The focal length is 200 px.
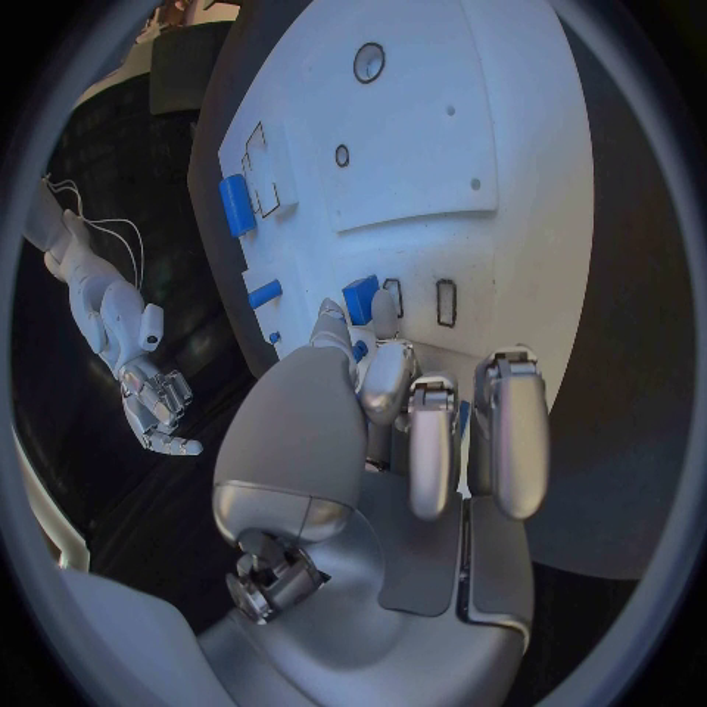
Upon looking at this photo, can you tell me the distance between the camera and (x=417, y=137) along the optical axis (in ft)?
0.25

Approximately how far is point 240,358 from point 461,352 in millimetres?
1286

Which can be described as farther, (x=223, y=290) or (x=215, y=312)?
(x=215, y=312)

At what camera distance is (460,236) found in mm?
95

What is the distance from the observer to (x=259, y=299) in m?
0.20

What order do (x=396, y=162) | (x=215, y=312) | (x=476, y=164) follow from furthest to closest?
(x=215, y=312) → (x=396, y=162) → (x=476, y=164)

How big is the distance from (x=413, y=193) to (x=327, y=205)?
0.07 metres

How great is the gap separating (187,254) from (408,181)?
3.763ft

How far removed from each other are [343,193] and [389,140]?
0.145 ft

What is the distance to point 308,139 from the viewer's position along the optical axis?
0.388ft

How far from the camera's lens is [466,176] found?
73mm

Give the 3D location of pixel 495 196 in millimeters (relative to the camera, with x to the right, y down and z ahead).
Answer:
(66, -60, 70)

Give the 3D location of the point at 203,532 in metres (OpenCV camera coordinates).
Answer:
(-0.741, 0.696, 0.662)

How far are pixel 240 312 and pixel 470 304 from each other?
446 millimetres

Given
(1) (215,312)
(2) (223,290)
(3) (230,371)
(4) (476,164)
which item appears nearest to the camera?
(4) (476,164)

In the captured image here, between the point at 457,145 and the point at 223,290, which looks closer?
the point at 457,145

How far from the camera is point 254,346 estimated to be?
1.448ft

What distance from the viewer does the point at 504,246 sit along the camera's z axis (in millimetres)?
81

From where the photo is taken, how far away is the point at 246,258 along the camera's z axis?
0.27m

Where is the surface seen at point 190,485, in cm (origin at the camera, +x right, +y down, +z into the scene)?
(-85.5, 54.3, 74.5)

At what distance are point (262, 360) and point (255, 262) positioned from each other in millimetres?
224

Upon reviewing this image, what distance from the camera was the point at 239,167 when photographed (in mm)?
183
